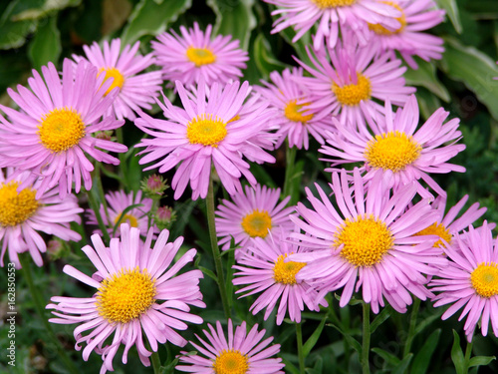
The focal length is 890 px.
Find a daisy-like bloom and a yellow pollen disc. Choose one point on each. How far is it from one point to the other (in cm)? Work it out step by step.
Daisy-like bloom: at (367, 242), depth ≈ 22.1 cm
Yellow pollen disc: at (125, 295), depth ≈ 22.5 cm
Gap in the image plane ≈ 6.2 cm
Depth gap = 22.5 - 22.1 = 0.4 cm
Distance = √(gap in the image plane² + depth gap²) = √(6.2² + 0.4²) = 6.2 cm
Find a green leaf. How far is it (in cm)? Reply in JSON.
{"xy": [45, 44], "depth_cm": 39.0}
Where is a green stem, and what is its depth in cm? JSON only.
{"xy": [216, 247], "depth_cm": 24.1}
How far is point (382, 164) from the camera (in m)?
0.246
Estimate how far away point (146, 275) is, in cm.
23.1
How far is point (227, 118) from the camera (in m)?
0.240
